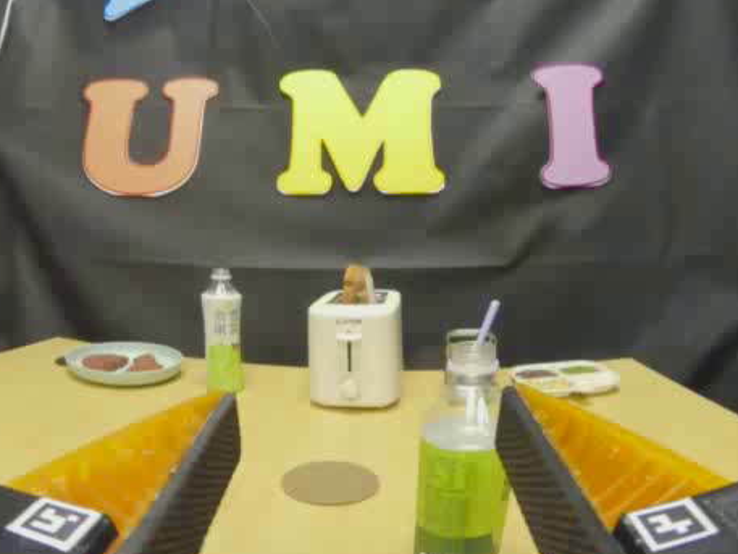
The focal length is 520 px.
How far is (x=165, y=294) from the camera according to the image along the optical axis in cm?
101.4

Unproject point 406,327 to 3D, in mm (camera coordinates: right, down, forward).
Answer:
(71, 112, 1004)

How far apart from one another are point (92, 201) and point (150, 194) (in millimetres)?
145

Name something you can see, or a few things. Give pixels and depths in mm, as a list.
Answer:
- round brown coaster (330, 482): 467 mm
- green label (462, 482): 279 mm
- small tray (566, 381): 709 mm
- white toaster (356, 351): 689 mm
- purple straw (490, 318): 820 mm

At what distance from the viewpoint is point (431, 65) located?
0.984 m

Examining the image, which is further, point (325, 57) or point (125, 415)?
point (325, 57)

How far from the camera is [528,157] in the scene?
97.0cm

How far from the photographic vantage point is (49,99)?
1006 millimetres

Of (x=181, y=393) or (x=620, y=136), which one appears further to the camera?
(x=620, y=136)

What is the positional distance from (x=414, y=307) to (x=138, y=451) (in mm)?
908

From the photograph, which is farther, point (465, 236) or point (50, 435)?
point (465, 236)

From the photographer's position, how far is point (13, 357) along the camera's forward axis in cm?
74.0

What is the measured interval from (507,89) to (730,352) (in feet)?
2.617

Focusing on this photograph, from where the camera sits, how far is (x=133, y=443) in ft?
0.370

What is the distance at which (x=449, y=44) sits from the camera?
0.979 m

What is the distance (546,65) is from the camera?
951mm

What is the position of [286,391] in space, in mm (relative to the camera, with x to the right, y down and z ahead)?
(-122, 201, 763)

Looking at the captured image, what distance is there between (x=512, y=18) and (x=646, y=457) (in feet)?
3.630
